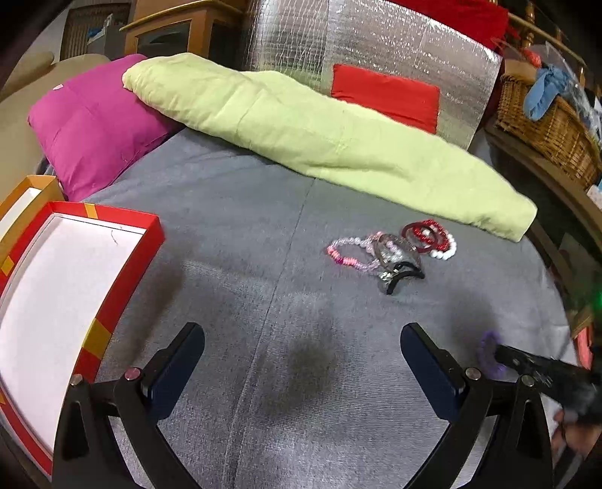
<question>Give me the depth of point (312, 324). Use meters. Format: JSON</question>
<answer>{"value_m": 0.180}</answer>
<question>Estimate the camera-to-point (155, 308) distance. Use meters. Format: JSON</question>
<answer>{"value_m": 0.160}</answer>
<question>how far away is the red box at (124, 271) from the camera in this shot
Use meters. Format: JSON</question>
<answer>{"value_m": 0.145}</answer>
